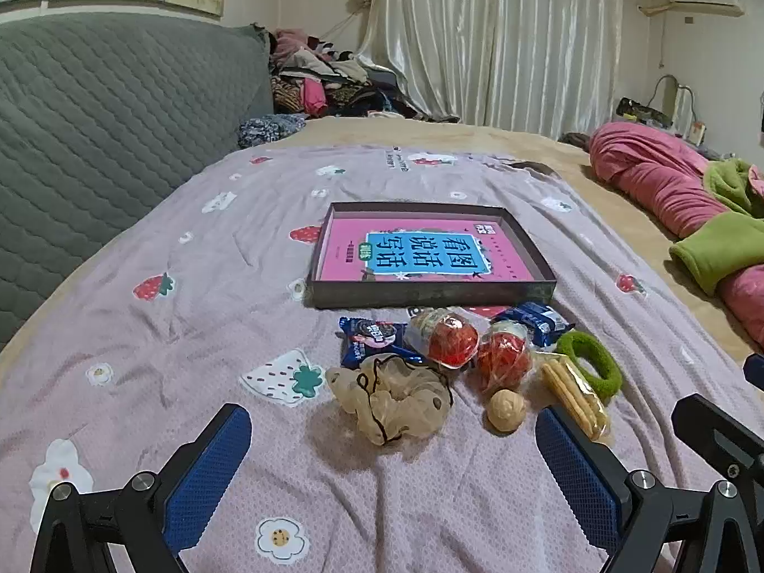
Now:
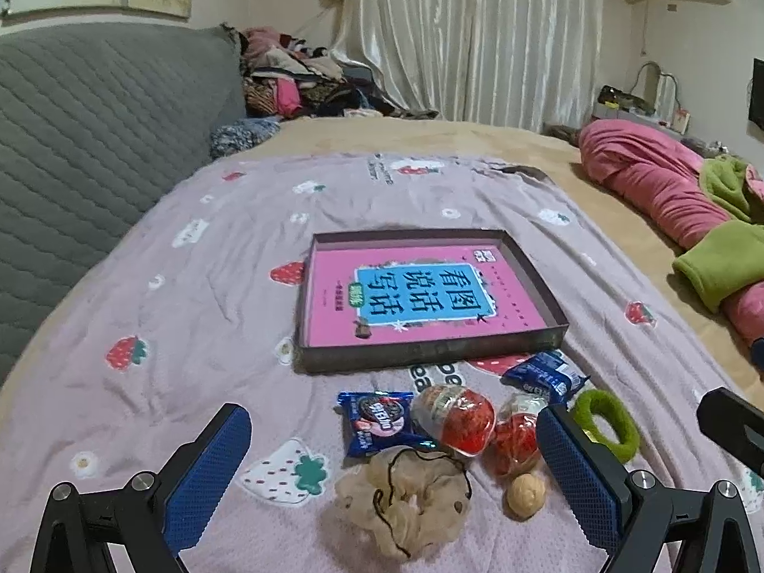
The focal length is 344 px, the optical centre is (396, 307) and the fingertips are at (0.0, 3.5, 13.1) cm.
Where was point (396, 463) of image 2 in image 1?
[383, 365]
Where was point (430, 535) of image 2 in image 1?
[407, 419]
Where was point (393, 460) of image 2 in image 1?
[380, 361]
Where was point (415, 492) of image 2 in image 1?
[398, 393]
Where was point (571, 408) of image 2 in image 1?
[554, 346]
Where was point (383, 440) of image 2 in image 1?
[375, 350]
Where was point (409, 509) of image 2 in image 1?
[390, 396]
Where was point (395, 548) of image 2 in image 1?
[372, 421]
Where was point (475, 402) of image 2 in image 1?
[460, 322]
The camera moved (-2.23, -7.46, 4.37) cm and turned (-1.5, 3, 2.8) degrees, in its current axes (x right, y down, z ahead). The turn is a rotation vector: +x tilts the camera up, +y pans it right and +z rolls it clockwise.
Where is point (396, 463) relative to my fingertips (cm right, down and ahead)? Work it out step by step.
Match in image 1: (383, 365)
Lens distortion: too large to triangulate
Depth by eye: about 23.7 cm
Right of the camera: about 0.0 cm
Down from the camera: about 11.6 cm
Offset = (right, down, depth) - fingertips = (0.0, 11.6, 23.7) - (0.0, 3.5, 13.1) = (0.0, 8.1, 10.6) cm
Between the fingers? no
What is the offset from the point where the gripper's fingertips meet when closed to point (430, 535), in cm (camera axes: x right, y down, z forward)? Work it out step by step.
Match in image 1: (407, 419)
Lens distortion: too large to triangulate
Depth by eye: about 18.5 cm
Right of the camera: about 2.2 cm
Down from the camera: about 14.6 cm
Offset = (right, down, depth) - fingertips = (2.2, 14.6, 18.5) - (0.0, 3.5, 13.1) = (2.2, 11.1, 5.4) cm
Between the fingers? no
